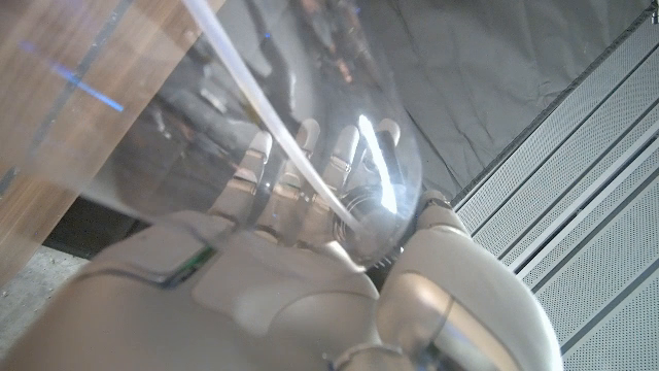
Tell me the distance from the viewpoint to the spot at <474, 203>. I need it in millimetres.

It's about 1435mm away.

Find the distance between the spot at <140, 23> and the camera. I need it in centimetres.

Maybe 24.9cm.

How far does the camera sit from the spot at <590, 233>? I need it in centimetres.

That's 112.8cm.

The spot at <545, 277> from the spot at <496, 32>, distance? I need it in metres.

Looks like 1.144m.

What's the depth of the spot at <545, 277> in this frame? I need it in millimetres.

Approximately 1152mm.

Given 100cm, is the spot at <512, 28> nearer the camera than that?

yes

